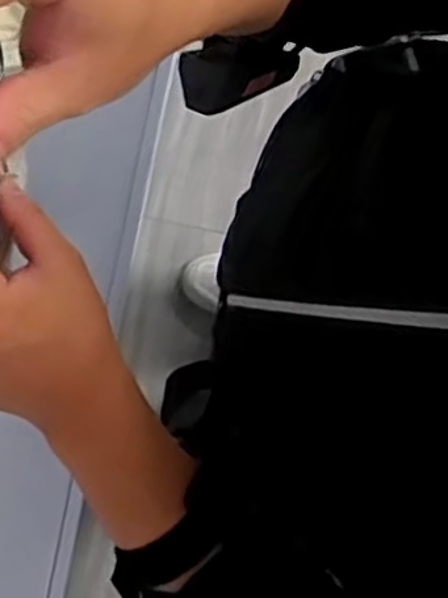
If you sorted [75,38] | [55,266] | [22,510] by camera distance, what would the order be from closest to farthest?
[75,38], [55,266], [22,510]

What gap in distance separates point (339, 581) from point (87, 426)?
0.16m

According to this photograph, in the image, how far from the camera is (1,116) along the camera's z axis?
0.840 feet

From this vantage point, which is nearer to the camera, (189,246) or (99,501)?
(99,501)

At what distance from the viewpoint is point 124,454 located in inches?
16.66

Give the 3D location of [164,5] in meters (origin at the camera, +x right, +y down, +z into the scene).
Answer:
(-0.021, -0.109, 0.284)

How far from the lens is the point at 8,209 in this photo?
0.41 m

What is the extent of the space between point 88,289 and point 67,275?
1.4 cm

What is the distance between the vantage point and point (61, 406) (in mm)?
417

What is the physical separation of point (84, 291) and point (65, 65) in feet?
0.53

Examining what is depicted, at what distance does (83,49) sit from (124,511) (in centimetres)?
25.0

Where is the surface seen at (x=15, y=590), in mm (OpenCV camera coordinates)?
(-174, 238, 683)

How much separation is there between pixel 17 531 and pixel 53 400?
33.3 cm

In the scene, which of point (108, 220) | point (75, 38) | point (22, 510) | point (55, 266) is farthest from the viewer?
point (108, 220)

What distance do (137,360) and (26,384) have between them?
121.3cm

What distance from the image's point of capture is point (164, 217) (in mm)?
1622

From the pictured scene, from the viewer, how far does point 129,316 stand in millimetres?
1616

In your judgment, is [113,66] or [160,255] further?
[160,255]

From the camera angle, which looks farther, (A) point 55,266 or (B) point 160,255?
(B) point 160,255

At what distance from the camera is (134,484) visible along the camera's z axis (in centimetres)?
42.2

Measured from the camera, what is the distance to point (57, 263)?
40.3 centimetres

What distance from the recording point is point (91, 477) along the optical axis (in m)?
0.43

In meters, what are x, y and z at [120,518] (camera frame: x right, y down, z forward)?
(-0.054, 0.111, 0.425)
